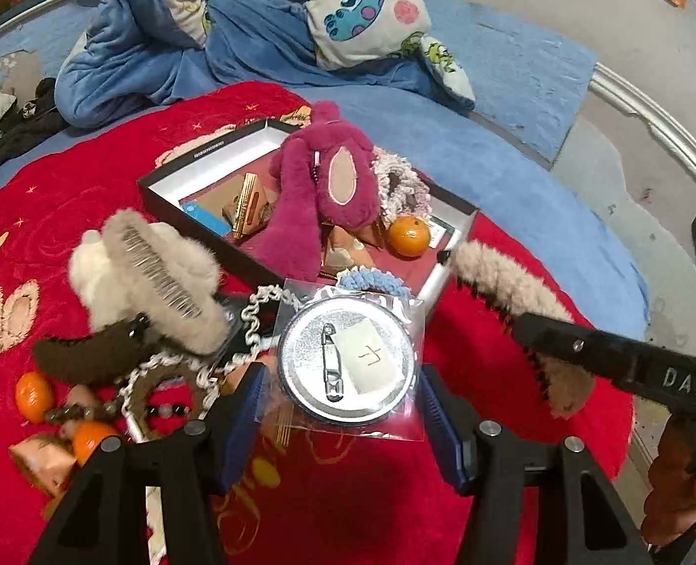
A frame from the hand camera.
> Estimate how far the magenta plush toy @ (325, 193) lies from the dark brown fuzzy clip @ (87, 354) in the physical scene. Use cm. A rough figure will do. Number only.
21
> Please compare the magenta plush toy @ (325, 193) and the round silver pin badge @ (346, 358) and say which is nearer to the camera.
round silver pin badge
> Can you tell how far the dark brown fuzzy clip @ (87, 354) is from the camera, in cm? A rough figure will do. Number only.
14
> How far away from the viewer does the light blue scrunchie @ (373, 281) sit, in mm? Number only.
237
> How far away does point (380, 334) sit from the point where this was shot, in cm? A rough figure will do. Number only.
11
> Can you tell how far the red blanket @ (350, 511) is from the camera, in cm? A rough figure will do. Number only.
15
